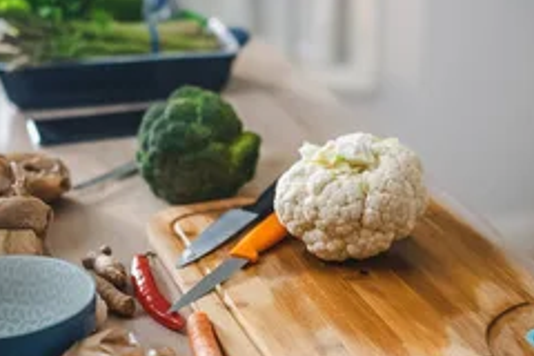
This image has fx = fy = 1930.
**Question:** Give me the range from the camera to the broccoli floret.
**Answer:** 1.59 meters.

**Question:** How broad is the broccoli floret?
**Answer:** 0.10 meters.

